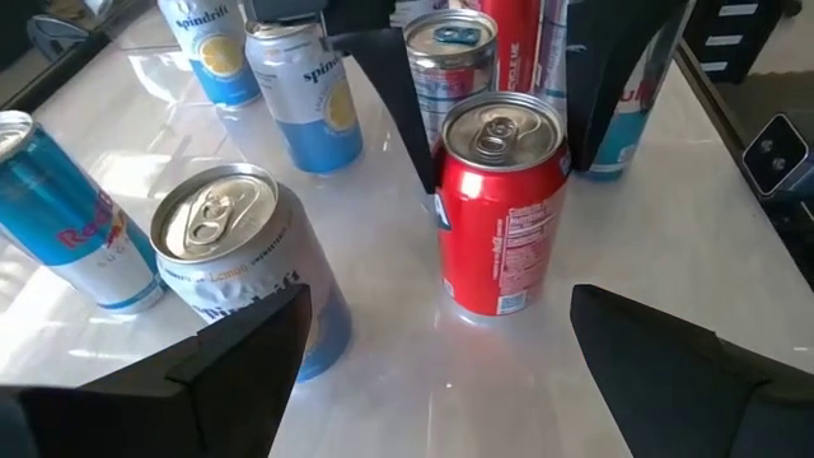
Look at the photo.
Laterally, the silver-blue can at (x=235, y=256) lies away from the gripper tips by 8 centimeters to the left.
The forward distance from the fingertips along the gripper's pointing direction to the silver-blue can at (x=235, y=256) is 5 centimeters.
